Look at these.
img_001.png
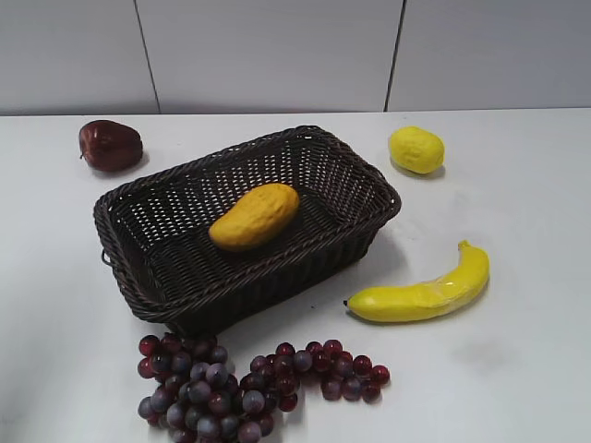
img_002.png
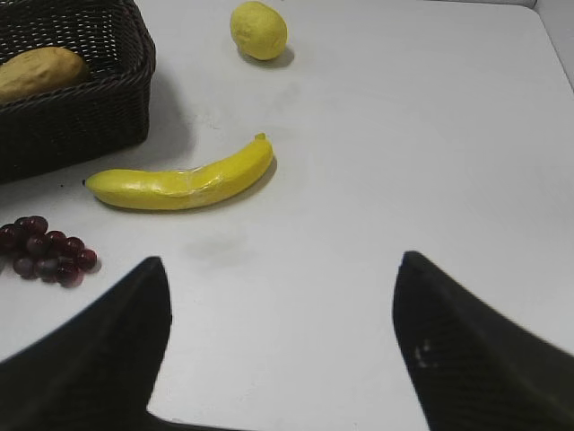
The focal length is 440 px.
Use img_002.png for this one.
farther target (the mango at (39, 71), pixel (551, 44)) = pixel (551, 44)
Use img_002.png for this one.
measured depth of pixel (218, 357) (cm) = 34.9
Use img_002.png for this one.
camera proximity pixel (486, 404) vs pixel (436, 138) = pixel (486, 404)
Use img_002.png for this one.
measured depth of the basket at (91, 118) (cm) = 42.9
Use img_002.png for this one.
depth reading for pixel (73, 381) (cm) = 6.7
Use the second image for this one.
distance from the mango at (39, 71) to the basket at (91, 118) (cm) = 8.7
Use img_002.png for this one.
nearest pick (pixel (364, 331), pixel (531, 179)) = pixel (364, 331)
